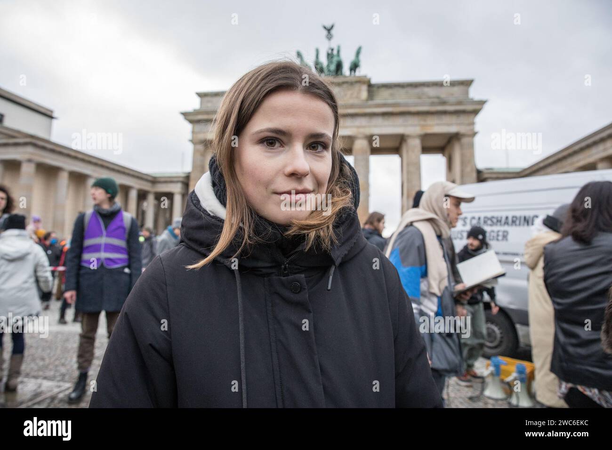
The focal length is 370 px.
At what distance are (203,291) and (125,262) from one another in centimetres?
376

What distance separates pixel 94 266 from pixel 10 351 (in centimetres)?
311

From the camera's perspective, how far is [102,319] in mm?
8945

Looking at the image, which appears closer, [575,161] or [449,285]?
[449,285]

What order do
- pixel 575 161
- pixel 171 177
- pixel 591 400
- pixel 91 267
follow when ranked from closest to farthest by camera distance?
1. pixel 591 400
2. pixel 91 267
3. pixel 575 161
4. pixel 171 177

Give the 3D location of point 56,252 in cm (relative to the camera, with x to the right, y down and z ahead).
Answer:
(-770, 85, 1134)

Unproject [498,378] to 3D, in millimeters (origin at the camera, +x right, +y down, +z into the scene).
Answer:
(2302, 1840, 4395)

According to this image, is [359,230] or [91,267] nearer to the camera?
[359,230]

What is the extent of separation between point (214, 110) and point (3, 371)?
26721 mm

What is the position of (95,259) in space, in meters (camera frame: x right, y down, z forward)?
(-2.35, 0.38, 4.10)

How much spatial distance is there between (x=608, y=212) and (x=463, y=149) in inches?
1071

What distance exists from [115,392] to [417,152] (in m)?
28.8

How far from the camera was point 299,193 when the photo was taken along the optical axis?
106 centimetres

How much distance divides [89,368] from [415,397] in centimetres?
395

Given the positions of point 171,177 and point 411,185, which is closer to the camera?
point 411,185

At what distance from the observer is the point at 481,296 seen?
5137 mm

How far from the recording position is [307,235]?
3.44 feet

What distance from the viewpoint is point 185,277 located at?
101cm

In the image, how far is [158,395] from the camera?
3.16 feet

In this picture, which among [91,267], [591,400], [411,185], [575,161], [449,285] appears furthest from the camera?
[411,185]

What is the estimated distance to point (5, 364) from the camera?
4867mm

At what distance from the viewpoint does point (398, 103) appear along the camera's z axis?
2722cm

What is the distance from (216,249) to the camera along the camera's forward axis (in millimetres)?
984
